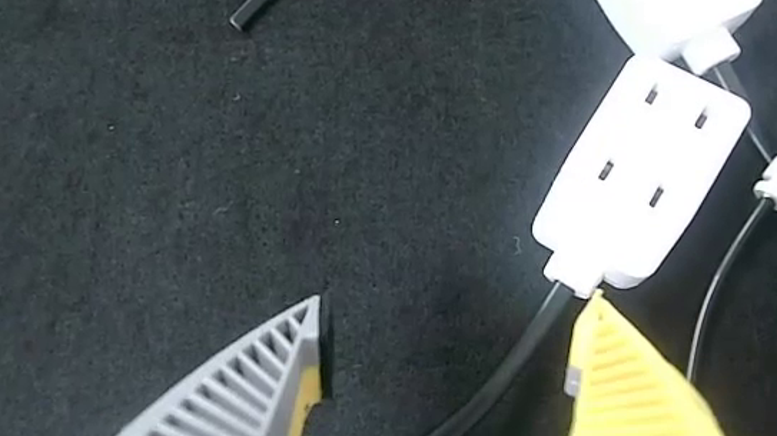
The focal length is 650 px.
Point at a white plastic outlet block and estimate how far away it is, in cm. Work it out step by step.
Position in the image: (647, 159)
Endpoints: (571, 287), (695, 77)
Apparent span = √((695 - 571)² + (287 - 77)²) = 244 px
Real span ≈ 5.7 cm
Distance = focal length · real span / apparent span = 650 · 5.7 / 244 = 15.2 cm
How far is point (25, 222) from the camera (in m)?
0.189
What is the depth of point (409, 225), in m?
0.172
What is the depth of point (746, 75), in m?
0.171
